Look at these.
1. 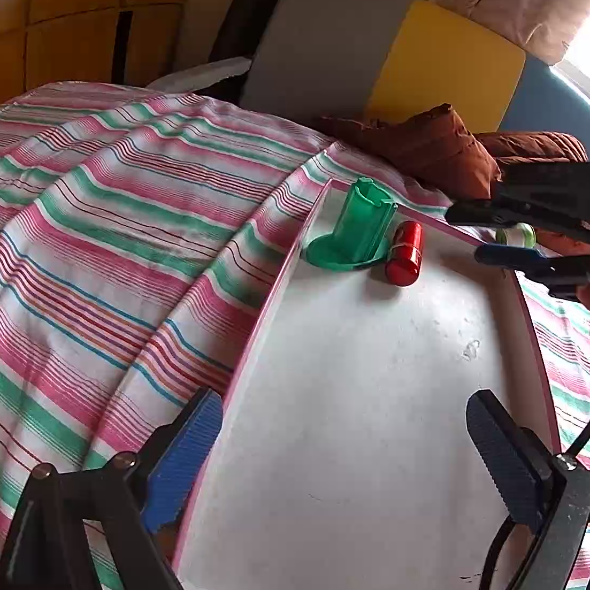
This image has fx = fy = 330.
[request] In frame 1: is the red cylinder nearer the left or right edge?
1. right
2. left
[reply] 1
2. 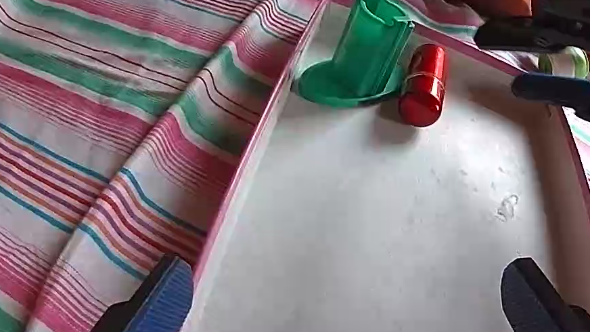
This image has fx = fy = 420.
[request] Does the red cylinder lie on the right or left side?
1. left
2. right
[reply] 2
